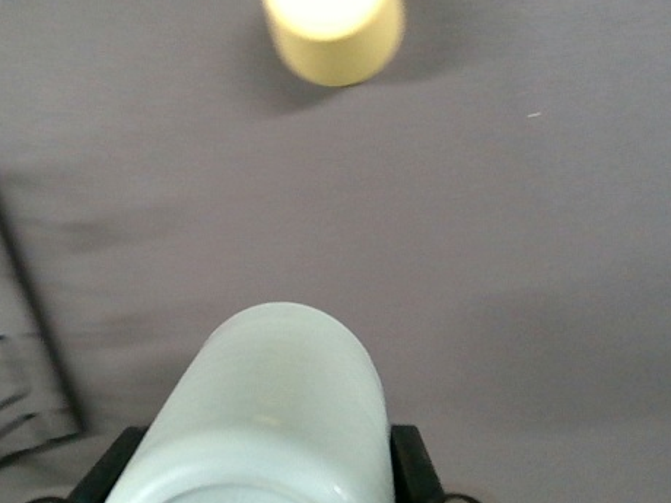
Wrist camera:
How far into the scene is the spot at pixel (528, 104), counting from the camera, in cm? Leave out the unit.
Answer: 34.1
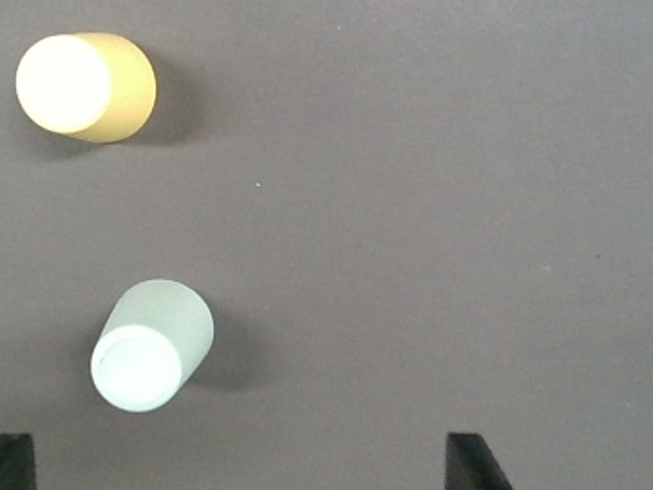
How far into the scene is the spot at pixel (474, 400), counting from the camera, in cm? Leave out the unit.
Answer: 53.4
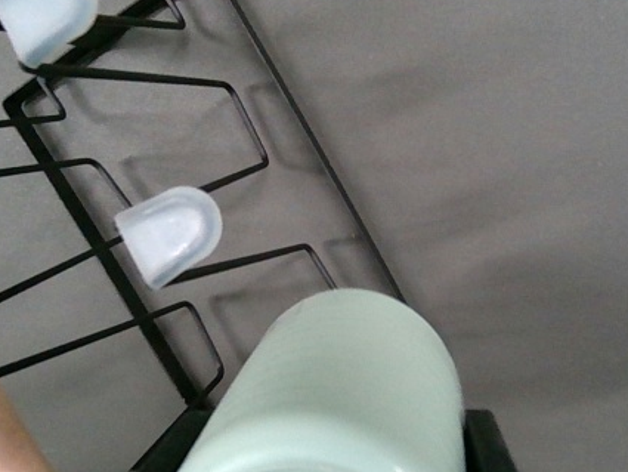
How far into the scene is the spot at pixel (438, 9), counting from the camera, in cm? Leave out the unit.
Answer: 26.6
